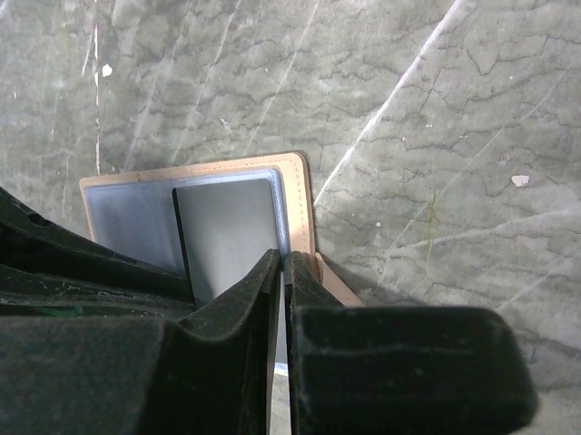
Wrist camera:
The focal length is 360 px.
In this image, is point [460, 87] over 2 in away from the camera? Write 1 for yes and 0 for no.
1
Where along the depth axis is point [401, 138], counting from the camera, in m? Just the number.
0.123
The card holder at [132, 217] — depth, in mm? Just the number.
198
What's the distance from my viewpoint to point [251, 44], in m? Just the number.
0.144
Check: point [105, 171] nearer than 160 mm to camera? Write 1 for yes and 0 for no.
0
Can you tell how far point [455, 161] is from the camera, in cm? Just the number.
11.7
